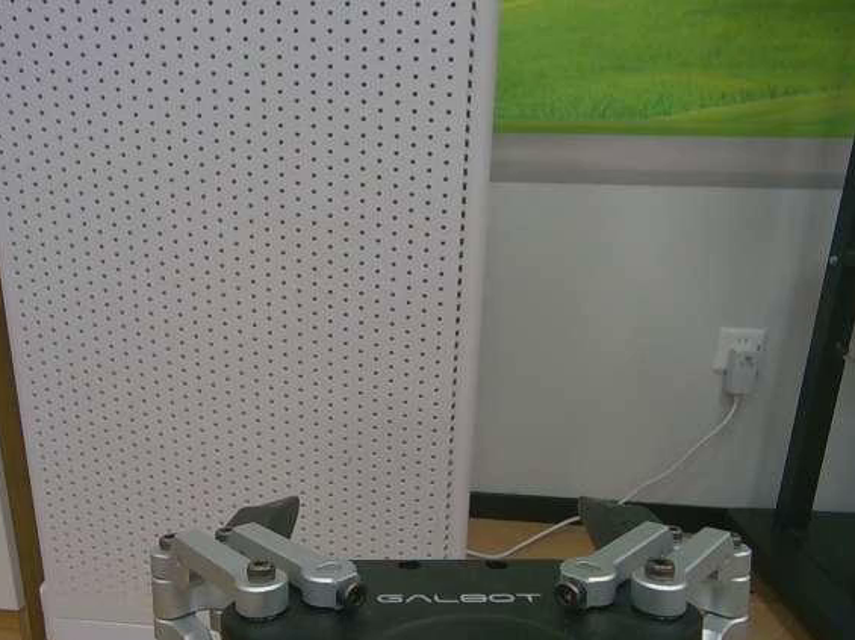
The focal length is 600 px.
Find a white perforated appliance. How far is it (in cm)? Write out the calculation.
Pixel: (224, 301)
Edges: (9, 326), (477, 326)
Size in the image = 477 - 9 = 468 px
Real size: about 54.0 cm
Distance from the camera = focal length * real size / size in the image = 600 * 54.0 / 468 = 69.2 cm
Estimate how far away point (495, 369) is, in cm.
120.0
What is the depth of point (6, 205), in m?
0.651
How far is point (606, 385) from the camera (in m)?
1.186
